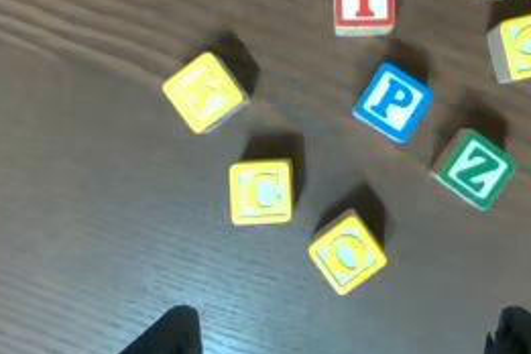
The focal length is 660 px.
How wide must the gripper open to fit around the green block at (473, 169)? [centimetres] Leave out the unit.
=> 3
